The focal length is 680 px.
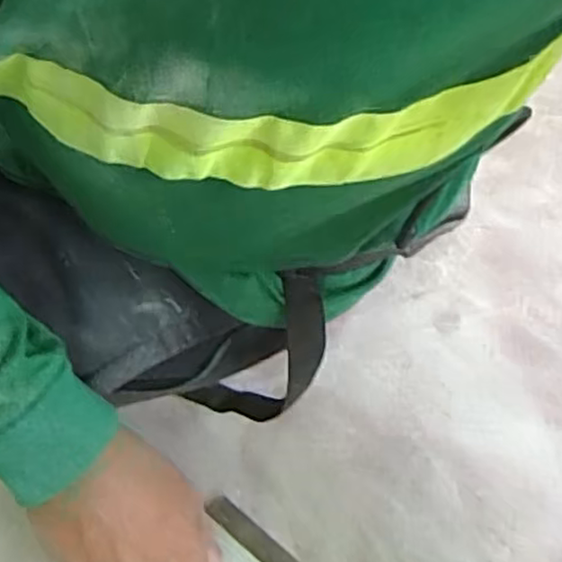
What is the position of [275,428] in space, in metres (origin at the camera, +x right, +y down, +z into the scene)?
(-0.006, 0.110, 0.509)

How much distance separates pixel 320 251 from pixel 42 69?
18.1cm

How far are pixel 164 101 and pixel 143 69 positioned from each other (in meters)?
0.015

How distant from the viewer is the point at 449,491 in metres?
0.491

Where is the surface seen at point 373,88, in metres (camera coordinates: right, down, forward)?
(0.030, -0.066, 0.239)

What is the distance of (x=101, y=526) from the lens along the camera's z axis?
0.349 metres

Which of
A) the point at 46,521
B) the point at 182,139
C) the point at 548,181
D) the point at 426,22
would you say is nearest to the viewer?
the point at 426,22

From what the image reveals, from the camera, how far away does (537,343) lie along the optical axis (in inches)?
22.27

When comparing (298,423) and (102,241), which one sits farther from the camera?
(298,423)

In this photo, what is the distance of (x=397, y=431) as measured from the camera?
51.4cm

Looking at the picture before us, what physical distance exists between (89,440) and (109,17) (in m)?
0.210

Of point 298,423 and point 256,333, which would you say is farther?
point 298,423

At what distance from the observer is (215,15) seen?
220 millimetres

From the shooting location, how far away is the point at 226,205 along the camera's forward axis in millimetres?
342

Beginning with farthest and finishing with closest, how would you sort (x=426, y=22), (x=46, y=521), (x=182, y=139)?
(x=46, y=521) > (x=182, y=139) > (x=426, y=22)

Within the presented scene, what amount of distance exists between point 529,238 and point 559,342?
0.107m

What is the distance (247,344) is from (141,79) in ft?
0.726

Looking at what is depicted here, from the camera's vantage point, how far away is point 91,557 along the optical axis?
0.355 metres

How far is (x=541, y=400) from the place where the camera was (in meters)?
0.536

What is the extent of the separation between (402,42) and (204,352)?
261 mm

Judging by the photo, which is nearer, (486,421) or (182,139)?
(182,139)

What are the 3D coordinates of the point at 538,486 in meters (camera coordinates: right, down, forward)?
(0.174, 0.142, 0.497)

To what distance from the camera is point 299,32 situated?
216 mm
